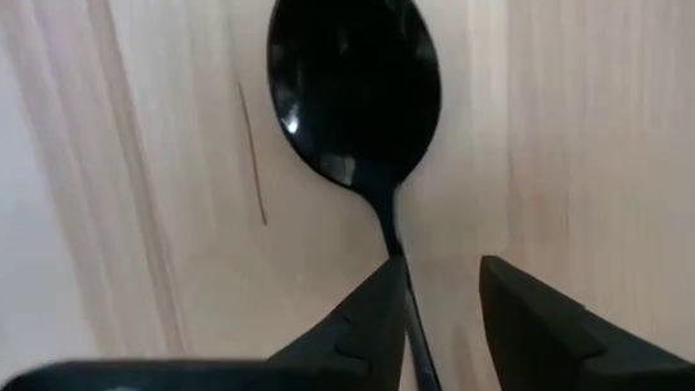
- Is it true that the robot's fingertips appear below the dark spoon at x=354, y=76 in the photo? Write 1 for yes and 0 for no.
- 1.
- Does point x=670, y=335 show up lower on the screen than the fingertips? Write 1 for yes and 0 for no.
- 1.
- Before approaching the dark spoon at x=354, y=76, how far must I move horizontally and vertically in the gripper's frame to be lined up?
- It's 2 cm to the left and 5 cm up.
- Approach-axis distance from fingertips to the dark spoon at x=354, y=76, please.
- Something like 1 cm.
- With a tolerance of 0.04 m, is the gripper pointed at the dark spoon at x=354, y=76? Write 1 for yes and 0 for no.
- 0
